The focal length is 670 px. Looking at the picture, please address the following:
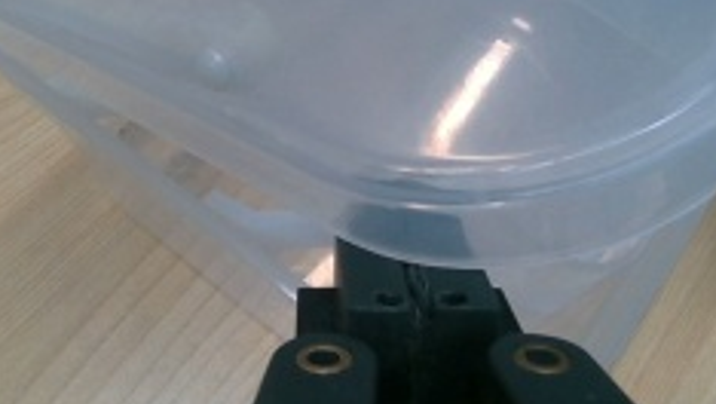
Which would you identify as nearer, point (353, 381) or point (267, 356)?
point (353, 381)

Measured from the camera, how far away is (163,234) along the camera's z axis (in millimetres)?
252

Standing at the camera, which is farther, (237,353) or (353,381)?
(237,353)

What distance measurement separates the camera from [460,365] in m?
0.082

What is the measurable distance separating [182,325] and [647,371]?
170 millimetres

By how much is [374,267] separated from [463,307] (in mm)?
16

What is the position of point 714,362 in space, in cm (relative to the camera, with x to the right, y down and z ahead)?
(13.0, 5.9, 24.7)

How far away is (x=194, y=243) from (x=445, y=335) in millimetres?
184

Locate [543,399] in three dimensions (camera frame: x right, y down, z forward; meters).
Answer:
(0.018, 0.020, 0.067)

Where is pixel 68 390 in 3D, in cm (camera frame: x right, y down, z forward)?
(-10.2, 6.6, 22.7)

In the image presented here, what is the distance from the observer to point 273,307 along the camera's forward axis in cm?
24.5

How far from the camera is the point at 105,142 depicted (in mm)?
264

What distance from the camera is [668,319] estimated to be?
25.3cm

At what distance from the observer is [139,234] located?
0.253 meters

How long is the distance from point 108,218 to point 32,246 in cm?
3.0

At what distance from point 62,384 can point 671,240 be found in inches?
9.28

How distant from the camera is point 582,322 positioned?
251mm

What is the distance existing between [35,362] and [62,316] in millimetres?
18

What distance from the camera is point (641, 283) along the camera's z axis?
0.849 feet

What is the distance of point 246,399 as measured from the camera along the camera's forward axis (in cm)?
23.0
